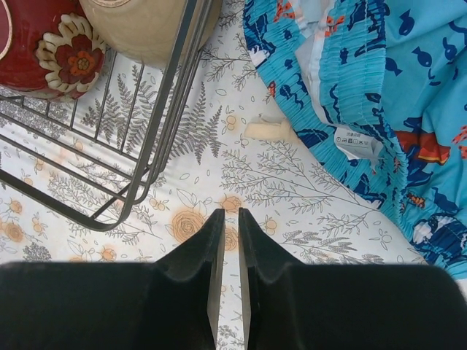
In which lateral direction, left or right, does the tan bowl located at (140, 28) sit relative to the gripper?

I'd say left.

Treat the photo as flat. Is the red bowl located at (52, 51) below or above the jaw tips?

In the photo, the red bowl located at (52, 51) is above the jaw tips.

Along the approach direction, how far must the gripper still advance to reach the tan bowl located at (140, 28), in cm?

Around 11.6 cm to go.

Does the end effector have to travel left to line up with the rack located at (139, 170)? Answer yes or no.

yes

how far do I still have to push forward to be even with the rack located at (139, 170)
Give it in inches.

About 1.4 in along the axis.

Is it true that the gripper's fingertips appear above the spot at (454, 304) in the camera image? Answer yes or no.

Yes.

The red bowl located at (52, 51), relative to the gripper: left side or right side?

Left, no doubt.

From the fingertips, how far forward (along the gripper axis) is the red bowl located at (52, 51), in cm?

Roughly 13.2 cm ahead of the tips.

